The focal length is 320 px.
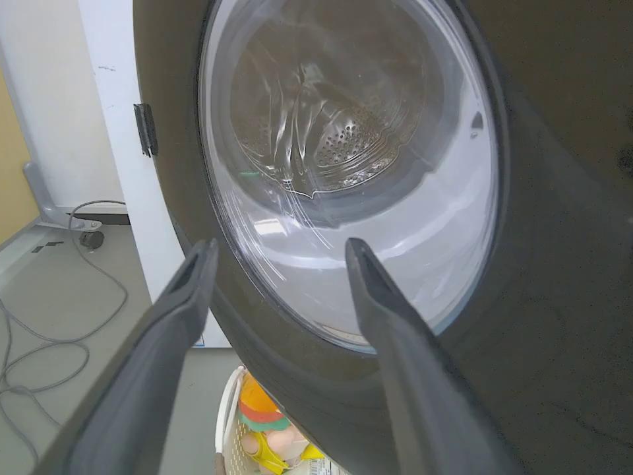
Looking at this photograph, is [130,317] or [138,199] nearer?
[138,199]

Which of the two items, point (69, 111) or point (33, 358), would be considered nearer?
point (33, 358)

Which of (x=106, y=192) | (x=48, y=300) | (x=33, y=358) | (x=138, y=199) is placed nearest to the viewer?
(x=138, y=199)

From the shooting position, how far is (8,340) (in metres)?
0.660

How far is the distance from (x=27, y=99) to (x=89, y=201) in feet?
1.134

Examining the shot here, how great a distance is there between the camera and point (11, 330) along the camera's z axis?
684mm

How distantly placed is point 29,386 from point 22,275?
423 millimetres

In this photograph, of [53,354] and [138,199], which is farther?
[53,354]

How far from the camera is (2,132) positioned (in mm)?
780

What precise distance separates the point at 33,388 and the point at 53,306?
0.796 ft

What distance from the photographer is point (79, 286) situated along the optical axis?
2.673 feet

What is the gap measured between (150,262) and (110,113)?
0.247 metres

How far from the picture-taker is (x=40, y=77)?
0.790 meters

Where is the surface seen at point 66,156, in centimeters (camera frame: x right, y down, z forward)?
(-78.1, -25.5, 92.3)

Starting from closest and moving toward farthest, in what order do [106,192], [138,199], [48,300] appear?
1. [138,199]
2. [48,300]
3. [106,192]

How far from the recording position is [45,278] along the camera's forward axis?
83.9 cm

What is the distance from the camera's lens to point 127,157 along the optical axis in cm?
42.0

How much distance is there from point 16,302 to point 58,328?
7.33 inches

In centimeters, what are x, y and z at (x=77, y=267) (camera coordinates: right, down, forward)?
(-70.3, 9.0, 88.3)

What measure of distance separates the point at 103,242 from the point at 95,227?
5.5 cm

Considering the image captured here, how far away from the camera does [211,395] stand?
601mm

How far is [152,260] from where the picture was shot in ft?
1.712

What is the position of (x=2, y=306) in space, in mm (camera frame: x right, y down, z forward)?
(-808, 180, 742)
